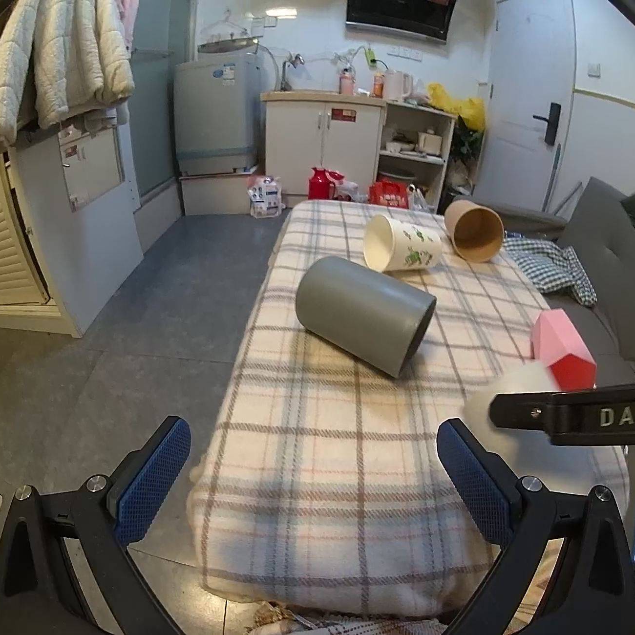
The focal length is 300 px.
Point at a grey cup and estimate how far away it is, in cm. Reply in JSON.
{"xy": [366, 311], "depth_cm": 21.4}
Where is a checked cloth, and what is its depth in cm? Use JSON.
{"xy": [322, 499], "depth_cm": 16.6}
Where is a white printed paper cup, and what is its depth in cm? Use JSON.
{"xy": [395, 245], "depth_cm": 31.5}
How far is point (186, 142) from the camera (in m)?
1.49
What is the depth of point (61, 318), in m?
0.88
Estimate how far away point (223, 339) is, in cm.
99.9
